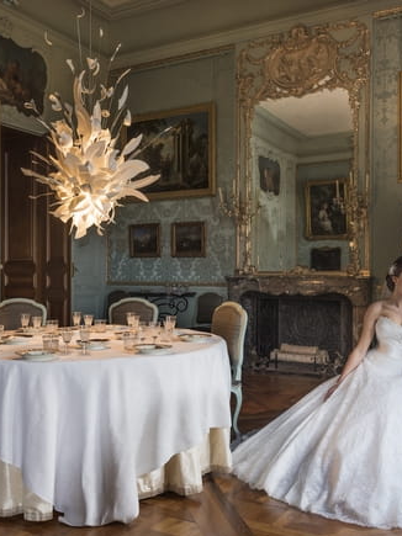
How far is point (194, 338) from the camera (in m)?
3.44
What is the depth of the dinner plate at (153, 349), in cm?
289.6
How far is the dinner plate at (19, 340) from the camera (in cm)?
321.4
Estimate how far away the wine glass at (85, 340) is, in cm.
295.1
